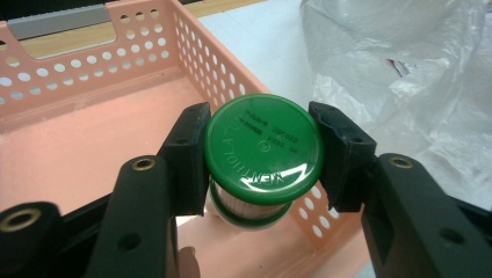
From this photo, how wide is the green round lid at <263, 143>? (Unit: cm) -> around 3 cm
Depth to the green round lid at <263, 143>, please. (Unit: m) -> around 0.07 m
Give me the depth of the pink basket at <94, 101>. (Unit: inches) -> around 11 in
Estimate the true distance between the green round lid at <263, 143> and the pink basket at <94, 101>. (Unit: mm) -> around 266 mm
